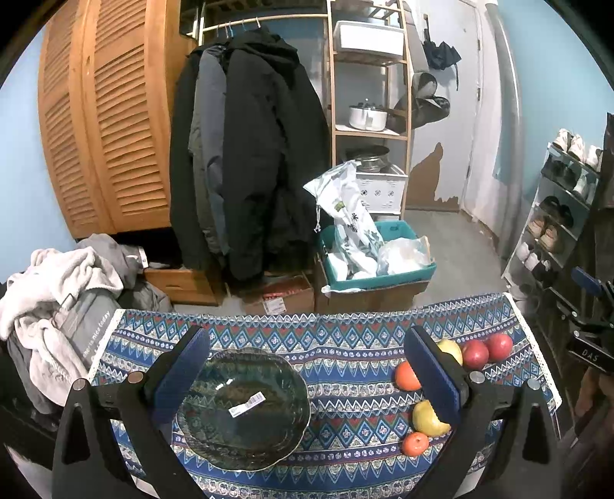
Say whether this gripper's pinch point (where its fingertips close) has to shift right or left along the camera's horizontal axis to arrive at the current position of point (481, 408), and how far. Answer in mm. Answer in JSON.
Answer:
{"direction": "right", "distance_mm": 56}

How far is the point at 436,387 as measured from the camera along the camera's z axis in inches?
2.83

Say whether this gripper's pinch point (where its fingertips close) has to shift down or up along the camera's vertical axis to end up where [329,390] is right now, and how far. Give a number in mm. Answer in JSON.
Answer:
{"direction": "down", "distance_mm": 198}

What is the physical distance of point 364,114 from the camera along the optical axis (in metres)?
0.717

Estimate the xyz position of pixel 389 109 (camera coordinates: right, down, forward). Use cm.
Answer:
(33.1, -58.8, 75.3)

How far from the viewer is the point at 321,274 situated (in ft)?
2.460

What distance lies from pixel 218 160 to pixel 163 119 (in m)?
0.250

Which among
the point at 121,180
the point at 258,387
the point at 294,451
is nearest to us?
the point at 294,451

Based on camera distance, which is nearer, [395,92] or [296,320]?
[296,320]

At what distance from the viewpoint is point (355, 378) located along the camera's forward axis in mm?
401

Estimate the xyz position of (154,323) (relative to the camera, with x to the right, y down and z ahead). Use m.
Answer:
(-0.374, 0.159, 0.480)

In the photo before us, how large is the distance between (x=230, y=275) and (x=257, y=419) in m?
0.714

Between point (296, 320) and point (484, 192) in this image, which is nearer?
point (296, 320)

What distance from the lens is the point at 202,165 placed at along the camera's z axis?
1.798ft

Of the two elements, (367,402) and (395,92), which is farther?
(395,92)

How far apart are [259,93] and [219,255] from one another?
0.507 metres

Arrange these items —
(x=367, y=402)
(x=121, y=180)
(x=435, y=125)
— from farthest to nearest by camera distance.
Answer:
(x=435, y=125) → (x=121, y=180) → (x=367, y=402)

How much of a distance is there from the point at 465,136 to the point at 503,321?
5.262 feet

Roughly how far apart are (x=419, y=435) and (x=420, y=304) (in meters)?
0.821

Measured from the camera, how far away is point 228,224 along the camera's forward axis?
2.028ft

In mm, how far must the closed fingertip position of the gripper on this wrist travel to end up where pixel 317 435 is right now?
309

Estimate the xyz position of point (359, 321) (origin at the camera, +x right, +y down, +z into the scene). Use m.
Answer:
(0.118, 0.136, 0.494)

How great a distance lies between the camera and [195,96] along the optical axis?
0.488m

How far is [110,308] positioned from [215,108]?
0.624 metres

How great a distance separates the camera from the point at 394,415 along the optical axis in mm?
339

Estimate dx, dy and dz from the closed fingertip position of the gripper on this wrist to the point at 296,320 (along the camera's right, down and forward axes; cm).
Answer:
(-1.9, 10.1, 38.0)

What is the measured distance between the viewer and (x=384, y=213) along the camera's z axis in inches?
34.58
